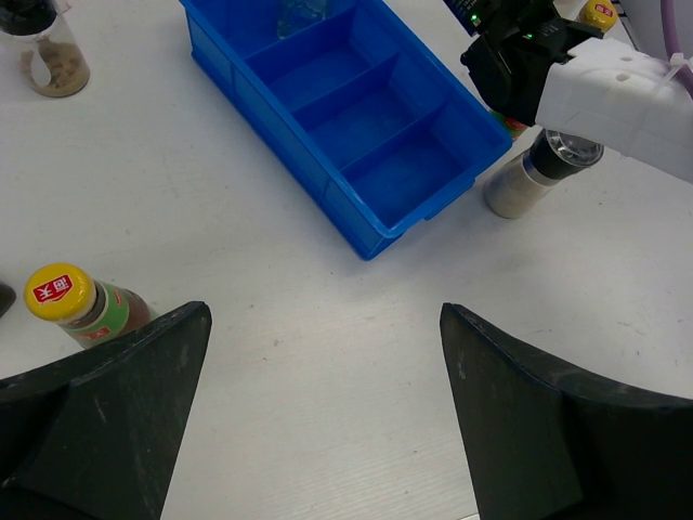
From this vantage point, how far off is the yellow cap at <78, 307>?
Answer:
0.236 m
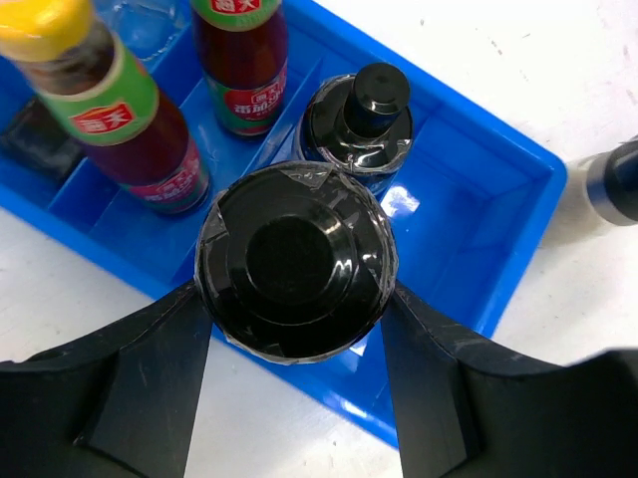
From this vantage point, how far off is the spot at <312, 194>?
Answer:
0.109 m
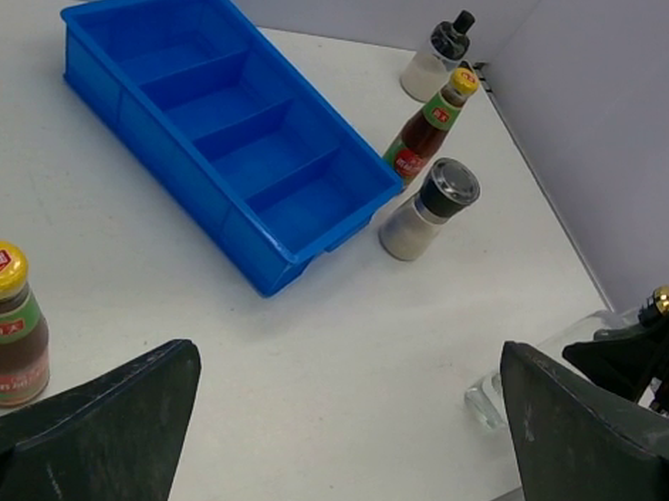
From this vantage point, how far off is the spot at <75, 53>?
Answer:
0.597 m
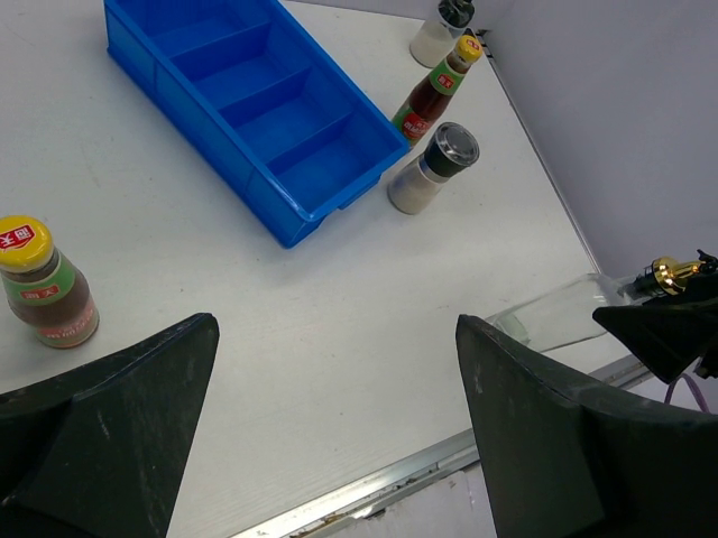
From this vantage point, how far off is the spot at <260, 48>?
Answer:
0.614 m
